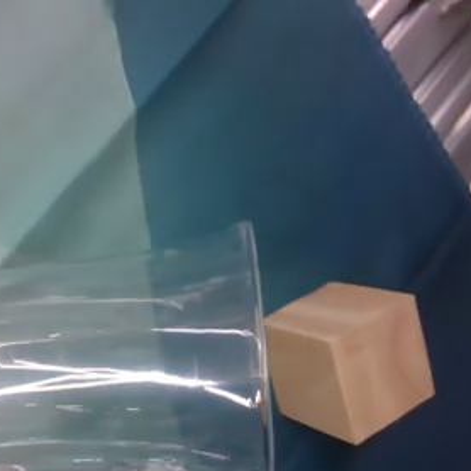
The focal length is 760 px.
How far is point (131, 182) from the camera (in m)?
0.370
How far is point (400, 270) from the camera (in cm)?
47.1
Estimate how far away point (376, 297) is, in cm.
40.2
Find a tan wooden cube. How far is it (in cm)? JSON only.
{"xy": [346, 349], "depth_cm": 37.4}
